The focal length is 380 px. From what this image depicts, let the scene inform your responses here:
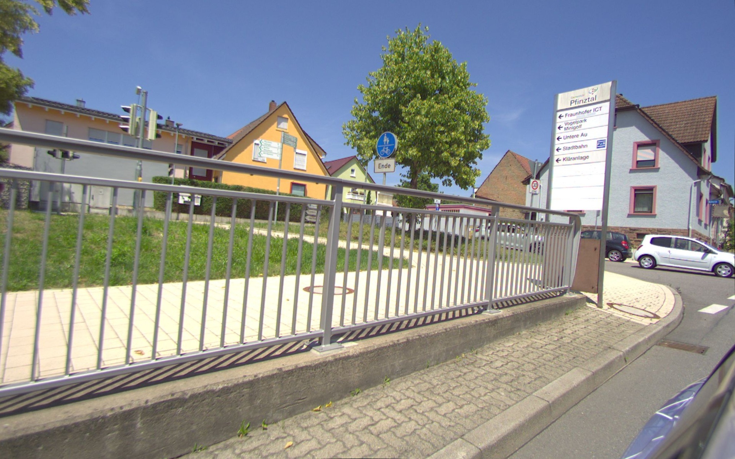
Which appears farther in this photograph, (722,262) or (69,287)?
(722,262)

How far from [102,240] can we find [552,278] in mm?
7471

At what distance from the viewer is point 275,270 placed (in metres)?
6.82

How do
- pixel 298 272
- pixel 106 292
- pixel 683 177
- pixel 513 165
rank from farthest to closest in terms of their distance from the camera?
1. pixel 513 165
2. pixel 683 177
3. pixel 298 272
4. pixel 106 292

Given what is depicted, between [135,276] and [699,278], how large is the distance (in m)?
16.7

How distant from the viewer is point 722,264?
14292 mm

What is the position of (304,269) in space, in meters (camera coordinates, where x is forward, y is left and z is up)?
(7.15, 1.10, -0.79)

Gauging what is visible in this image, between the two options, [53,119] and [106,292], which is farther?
[53,119]

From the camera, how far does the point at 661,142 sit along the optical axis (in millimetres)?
23381

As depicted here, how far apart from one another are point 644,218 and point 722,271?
34.2ft

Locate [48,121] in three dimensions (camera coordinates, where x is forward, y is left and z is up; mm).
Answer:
(24776, 20446, 6482)

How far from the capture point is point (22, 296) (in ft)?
13.4

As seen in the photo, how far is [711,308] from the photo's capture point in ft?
25.2

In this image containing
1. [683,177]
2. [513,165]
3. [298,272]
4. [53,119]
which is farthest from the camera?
[513,165]

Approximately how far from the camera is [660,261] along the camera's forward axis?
1566cm

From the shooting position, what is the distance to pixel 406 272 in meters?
7.82

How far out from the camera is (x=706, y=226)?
966 inches

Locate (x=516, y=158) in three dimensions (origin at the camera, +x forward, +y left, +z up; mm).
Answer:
(41020, -16637, 6971)

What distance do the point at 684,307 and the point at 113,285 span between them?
31.0 feet

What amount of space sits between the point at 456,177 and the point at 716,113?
78.4ft

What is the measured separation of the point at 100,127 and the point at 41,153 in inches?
304

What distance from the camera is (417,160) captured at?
50.5 feet

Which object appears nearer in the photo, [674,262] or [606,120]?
[606,120]
